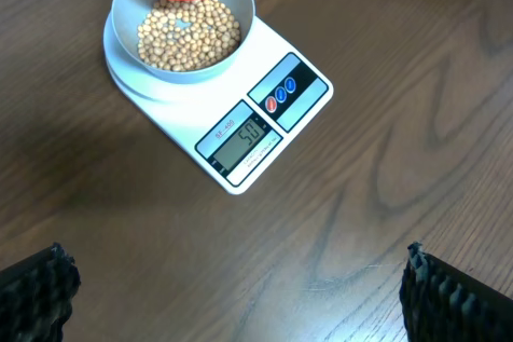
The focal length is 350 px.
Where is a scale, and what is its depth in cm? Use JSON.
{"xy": [233, 117], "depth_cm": 33.7}
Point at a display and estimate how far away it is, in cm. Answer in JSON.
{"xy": [250, 133], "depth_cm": 33.7}
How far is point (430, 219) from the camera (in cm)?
34.1
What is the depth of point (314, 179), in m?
0.346
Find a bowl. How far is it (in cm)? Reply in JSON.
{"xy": [133, 2], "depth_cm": 31.5}
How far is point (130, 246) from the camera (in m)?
0.319
